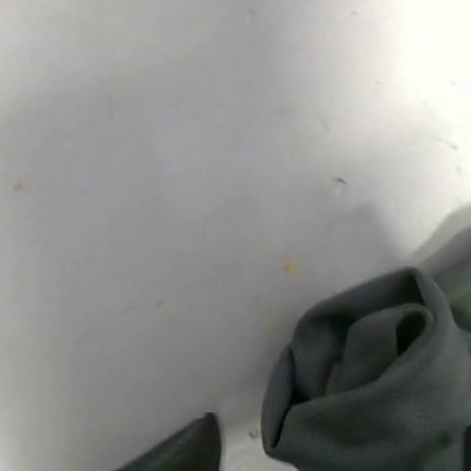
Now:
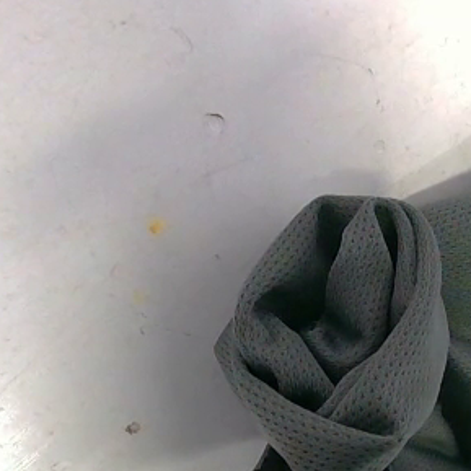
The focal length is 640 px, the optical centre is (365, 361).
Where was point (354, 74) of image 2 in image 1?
[442, 148]
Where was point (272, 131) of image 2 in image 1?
[380, 192]
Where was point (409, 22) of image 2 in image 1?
out of view
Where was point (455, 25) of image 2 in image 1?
out of view
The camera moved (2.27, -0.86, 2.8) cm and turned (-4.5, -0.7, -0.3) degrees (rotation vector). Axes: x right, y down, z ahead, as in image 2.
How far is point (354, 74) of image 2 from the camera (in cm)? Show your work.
Same point in image 1: (442, 148)
Lens distortion: small
Without the rotation = (442, 148) rotated by (4.5, 0.7, 0.3) degrees = (454, 91)
Parallax in x = 454 - 354 = 100 px
Pixels from centre = 454 - 365 = 89 px
Depth = (focal length * move right - pixels from centre * move ahead) / parallax = (640 * 2.27 - 89 * 2.8) / 100 = (1452.8 - 249.2) / 100 = 1203.6 / 100 = 12.0 cm
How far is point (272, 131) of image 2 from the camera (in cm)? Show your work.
Same point in image 1: (380, 192)
Lens distortion: small
Without the rotation = (380, 192) rotated by (4.5, 0.7, 0.3) degrees = (389, 137)
Parallax in x = 389 - 272 = 117 px
Pixels from centre = 389 - 365 = 24 px
Depth = (focal length * move right - pixels from centre * move ahead) / parallax = (640 * 2.27 - 24 * 2.8) / 117 = (1452.8 - 67.2) / 117 = 1385.6 / 117 = 11.8 cm
